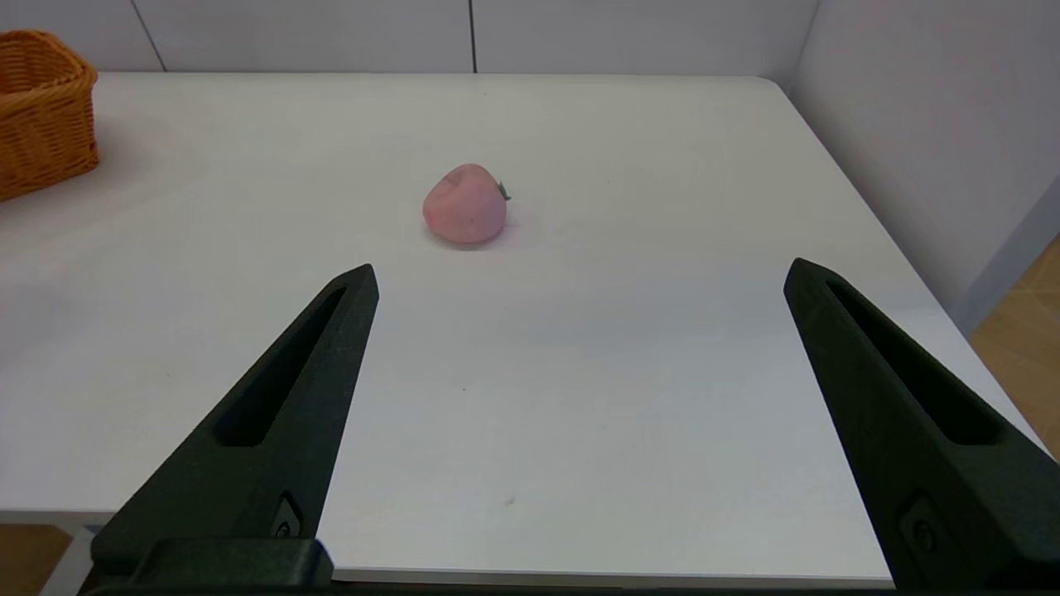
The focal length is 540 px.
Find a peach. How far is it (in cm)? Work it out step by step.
Pixel: (465, 208)
Opposite edges: (440, 236), (495, 180)
Size in the image = √((495 − 440)² + (236 − 180)²) = 78 px
True size ≈ 6.1 cm
Distance = focal length × true size / size in the image = 540 × 6.1 / 78 = 42.2 cm
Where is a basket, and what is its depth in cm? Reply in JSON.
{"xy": [50, 154], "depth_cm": 46.3}
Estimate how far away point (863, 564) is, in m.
0.239
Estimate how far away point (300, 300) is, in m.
0.369
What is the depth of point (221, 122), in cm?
58.8
